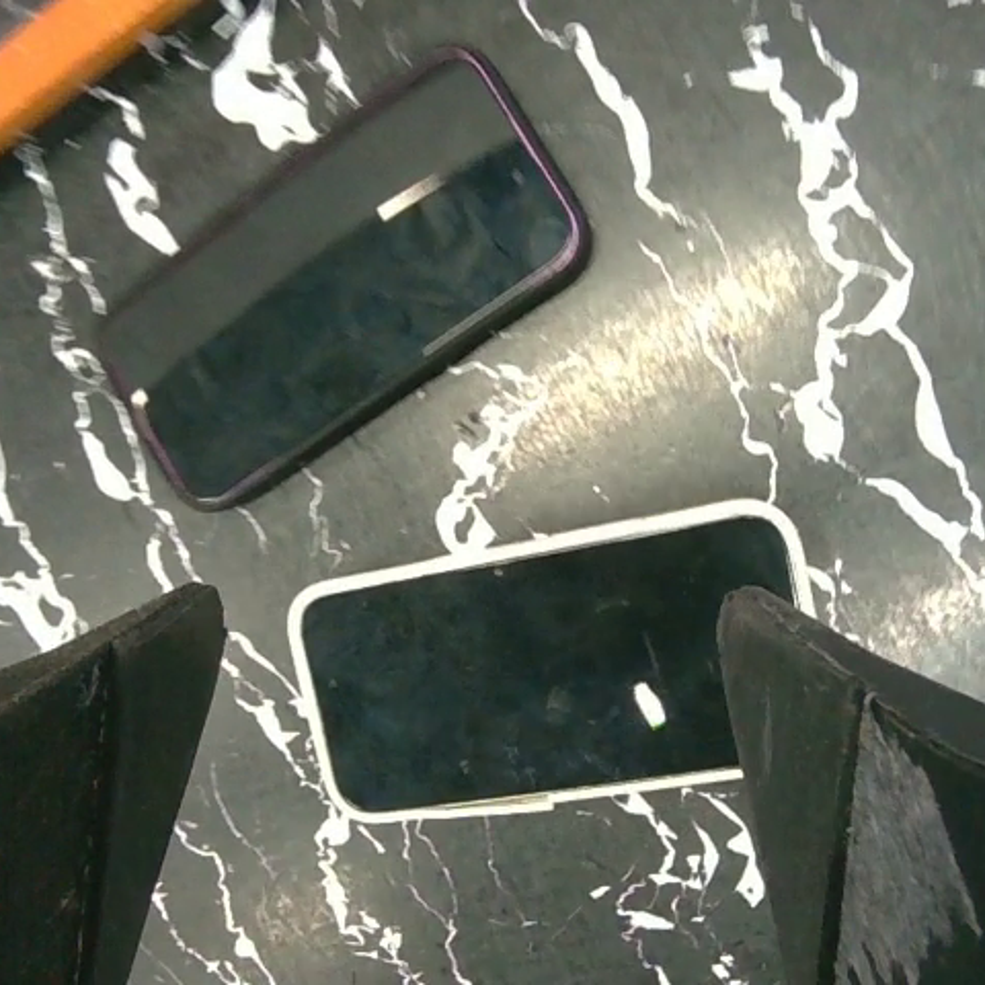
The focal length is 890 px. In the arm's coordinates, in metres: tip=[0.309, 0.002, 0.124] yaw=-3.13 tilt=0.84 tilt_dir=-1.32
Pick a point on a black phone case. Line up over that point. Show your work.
Black phone case: at (557, 276)
Spot straight below the gripper: (573, 543)
Gap right in the image ≈ -0.005 m
Gap up in the image ≈ 0.075 m
Image right, in the arm's axes = (cos(yaw), sin(yaw)) = (cos(-3.13), sin(-3.13)) = (-1.000, -0.012)
Image up, in the arm's axes = (-sin(yaw), cos(yaw)) = (0.012, -1.000)
Move = gap right × image right + gap up × image up = -0.005 × (-1.000, -0.012) + 0.075 × (0.012, -1.000) = (0.006, -0.075) m
Goal = tip + move = (0.309, 0.002) + (0.006, -0.075) = (0.315, -0.073) m
Distance to move = √(0.006² + (-0.075)²) = 0.075 m
Lined up before moving (within 0.02 m)? 0.075 ≥ 0.02, so no
